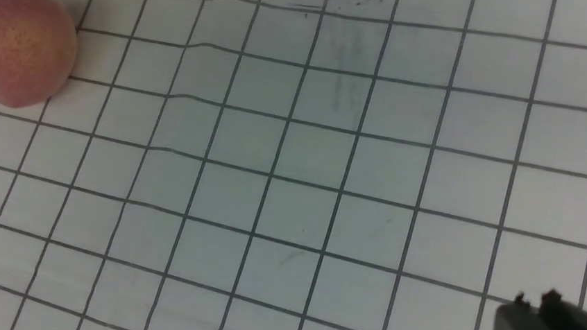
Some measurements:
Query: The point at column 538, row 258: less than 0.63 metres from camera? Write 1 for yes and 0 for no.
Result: 1
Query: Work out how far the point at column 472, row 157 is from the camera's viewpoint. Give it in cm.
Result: 37.7 centimetres
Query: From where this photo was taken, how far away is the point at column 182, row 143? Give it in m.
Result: 0.434 metres
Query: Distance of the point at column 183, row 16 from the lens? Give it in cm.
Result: 47.0 centimetres
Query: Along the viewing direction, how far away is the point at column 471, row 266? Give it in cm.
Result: 35.6 centimetres
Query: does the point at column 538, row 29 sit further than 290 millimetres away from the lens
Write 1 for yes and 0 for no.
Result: 1
